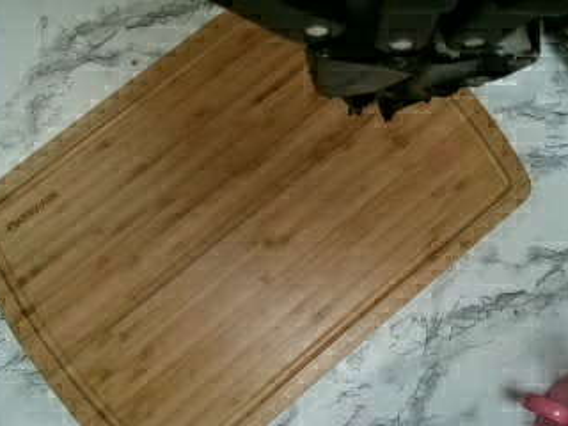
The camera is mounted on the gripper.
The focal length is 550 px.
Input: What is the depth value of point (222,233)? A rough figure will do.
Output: Around 45 cm
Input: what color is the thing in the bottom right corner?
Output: pinkish red
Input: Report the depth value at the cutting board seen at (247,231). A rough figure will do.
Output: Around 45 cm
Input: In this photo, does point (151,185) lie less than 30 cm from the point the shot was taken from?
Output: No
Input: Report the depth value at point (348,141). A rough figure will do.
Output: Around 47 cm
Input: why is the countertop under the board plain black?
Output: it isn't plain black, it's white with grey marble-like veins.
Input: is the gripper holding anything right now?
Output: no, it doesn't look like the gripper is holding anything.
